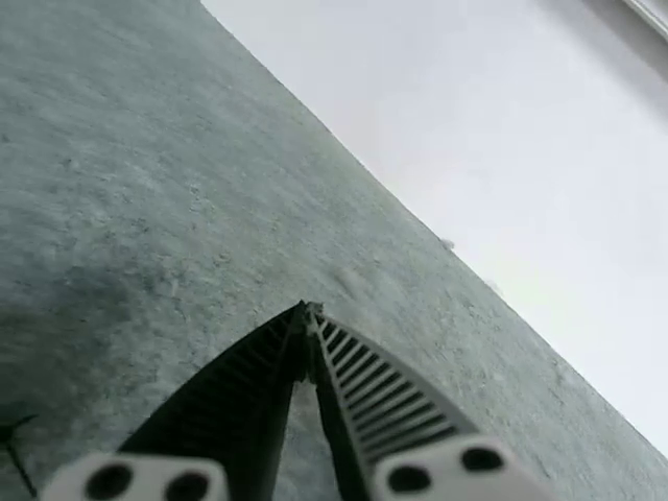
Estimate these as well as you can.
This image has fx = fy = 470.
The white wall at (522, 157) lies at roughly forty centimetres from the camera.
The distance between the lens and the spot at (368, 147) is forty-six centimetres.
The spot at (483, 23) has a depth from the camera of thirty-seven centimetres.
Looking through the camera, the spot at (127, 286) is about twenty-two centimetres away.
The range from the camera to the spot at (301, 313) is thirteen centimetres.
